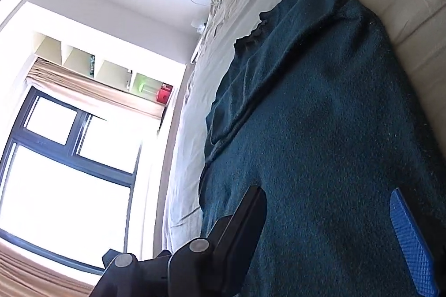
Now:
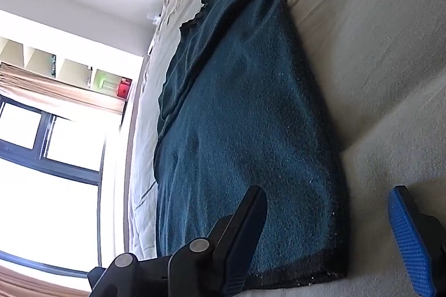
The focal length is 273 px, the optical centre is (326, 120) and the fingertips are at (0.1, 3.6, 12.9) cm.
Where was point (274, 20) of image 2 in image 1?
[379, 63]
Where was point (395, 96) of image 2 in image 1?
out of view
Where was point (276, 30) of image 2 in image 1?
[384, 77]
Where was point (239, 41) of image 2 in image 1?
[321, 76]
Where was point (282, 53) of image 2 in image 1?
[394, 108]
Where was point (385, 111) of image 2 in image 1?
out of view
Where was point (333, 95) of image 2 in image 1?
out of view
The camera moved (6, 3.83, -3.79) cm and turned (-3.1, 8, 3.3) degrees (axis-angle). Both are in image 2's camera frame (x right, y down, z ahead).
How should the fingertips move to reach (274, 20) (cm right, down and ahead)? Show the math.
Same point in image 1: (379, 63)
Lens distortion: small
With the camera's turn undone = (379, 63) rotated by (3.1, -8, -3.3) degrees = (337, 47)
Parallax in x = 337 - 274 = 63 px
Pixels from centre = 337 - 326 = 11 px
Depth = (focal length * move right - pixels from centre * move ahead) / parallax = (273 * 6 - 11 * (-3.79)) / 63 = (1638 - (-41.69)) / 63 = 1679.69 / 63 = 26.7 cm
Right of the camera: about -5.4 cm
Down from the camera: about -10.4 cm
From the fingertips = (right, down, depth) - fingertips = (-5.4, -10.4, 26.7) - (0.1, 3.6, 12.9) = (-5.5, -14.0, 13.8) cm
Is that point where the fingertips would close? no
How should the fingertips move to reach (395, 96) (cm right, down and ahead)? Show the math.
Same point in image 1: out of view, so can't triangulate
Depth: about 15.3 cm
Right of the camera = (x - centre x) * depth / focal length = (395 - 326) * 15.3 / 273 = 3.9 cm
Down from the camera = (y - centre y) * depth / focal length = (96 - 120) * 15.3 / 273 = -1.3 cm
From the fingertips = (right, down, depth) - fingertips = (3.9, -1.3, 15.3) - (0.1, 3.6, 12.9) = (3.8, -4.9, 2.4) cm
Is that point where the fingertips would close? no
